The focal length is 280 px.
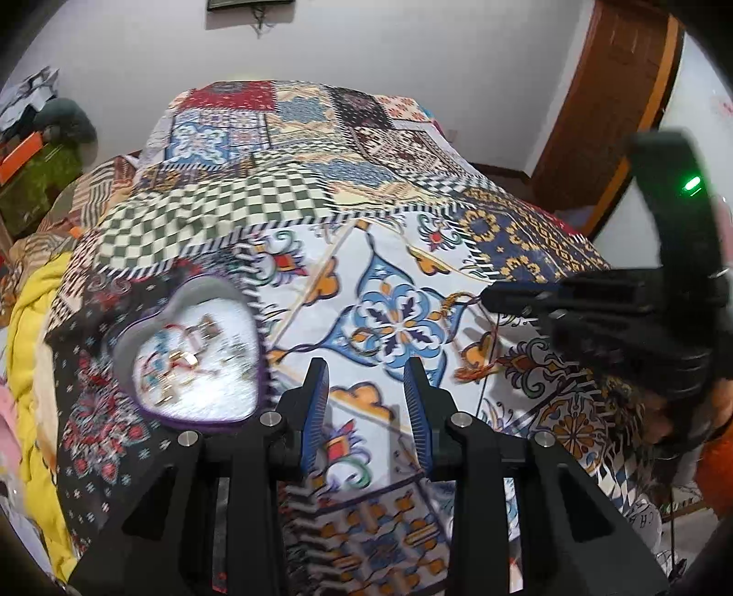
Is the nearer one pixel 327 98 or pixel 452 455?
pixel 452 455

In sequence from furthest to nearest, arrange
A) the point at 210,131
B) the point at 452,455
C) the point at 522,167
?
the point at 522,167, the point at 210,131, the point at 452,455

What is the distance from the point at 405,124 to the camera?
2.071ft

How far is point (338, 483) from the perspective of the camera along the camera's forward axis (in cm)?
12.9

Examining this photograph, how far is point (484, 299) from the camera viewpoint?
179 millimetres

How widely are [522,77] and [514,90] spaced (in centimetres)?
12.5

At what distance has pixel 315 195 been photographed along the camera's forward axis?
0.25 meters

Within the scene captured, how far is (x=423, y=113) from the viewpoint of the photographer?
0.68 metres

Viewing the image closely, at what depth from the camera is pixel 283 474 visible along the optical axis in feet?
0.21

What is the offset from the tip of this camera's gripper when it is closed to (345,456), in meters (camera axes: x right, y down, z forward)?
(-0.013, 0.057, 0.011)

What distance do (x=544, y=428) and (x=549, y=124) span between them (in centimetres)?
233.0

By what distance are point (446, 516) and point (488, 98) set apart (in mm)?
2009

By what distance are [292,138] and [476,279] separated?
46.6 cm

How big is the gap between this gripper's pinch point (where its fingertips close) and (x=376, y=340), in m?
0.07

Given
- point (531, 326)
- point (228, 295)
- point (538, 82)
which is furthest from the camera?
point (538, 82)

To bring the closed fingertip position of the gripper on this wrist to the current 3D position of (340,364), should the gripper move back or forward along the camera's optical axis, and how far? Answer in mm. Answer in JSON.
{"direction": "forward", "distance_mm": 49}

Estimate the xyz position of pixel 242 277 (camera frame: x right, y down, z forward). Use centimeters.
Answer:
(-9.6, -1.4, 20.2)

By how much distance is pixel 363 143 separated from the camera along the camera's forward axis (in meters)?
0.55

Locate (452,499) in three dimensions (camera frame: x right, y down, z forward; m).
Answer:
(0.048, 0.116, 0.124)

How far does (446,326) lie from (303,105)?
63.6 centimetres

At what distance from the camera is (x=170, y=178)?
0.36 m

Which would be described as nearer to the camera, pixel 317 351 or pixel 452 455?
pixel 452 455

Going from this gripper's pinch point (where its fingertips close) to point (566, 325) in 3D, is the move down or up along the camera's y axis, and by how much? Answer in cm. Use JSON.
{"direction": "up", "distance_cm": 2.2}

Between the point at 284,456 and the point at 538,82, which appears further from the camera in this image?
the point at 538,82

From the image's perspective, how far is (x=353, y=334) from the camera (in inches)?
7.67

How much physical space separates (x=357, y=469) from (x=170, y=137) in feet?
2.00

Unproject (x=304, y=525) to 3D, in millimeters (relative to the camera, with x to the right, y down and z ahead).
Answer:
(-33, 119, 108)
